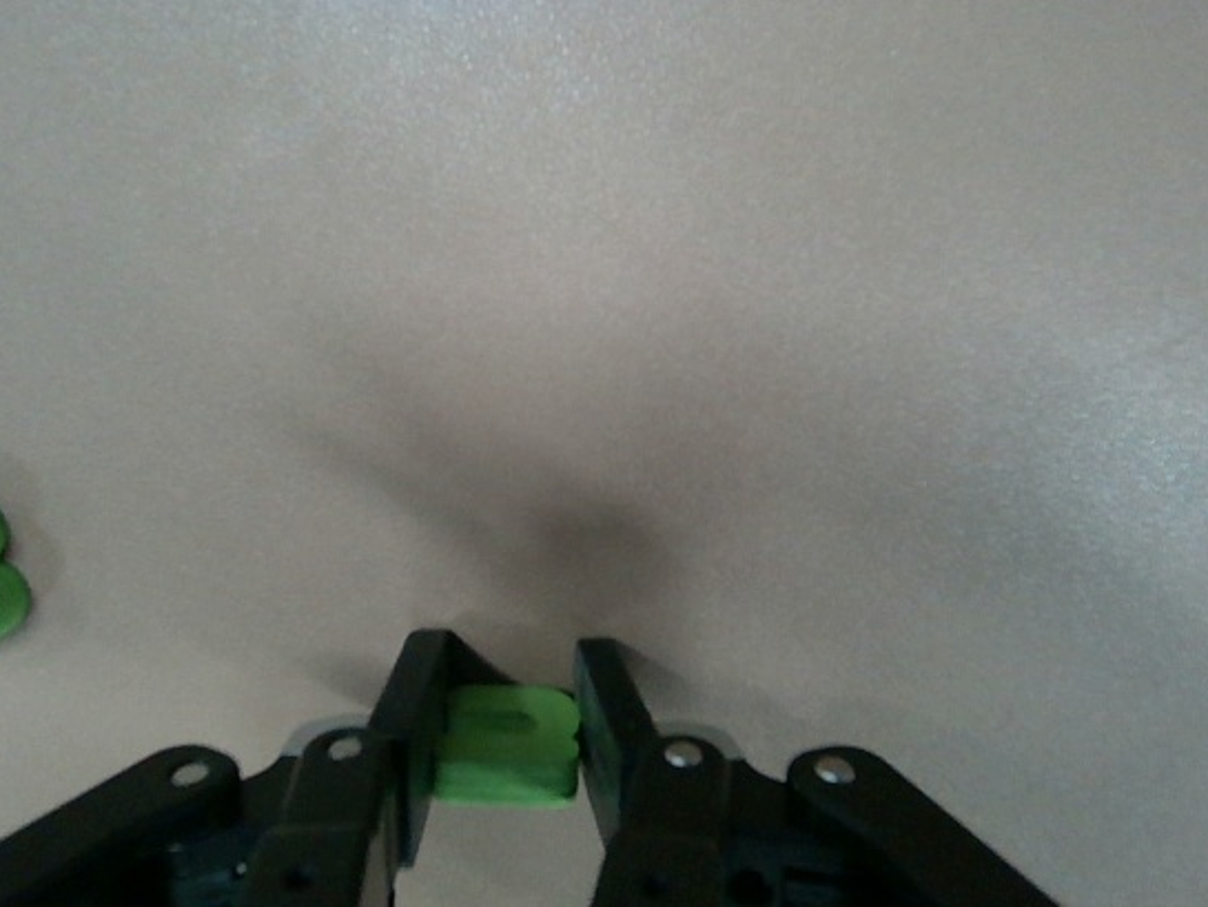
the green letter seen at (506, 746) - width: 2.3 centimetres.
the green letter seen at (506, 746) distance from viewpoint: 13.9 centimetres.
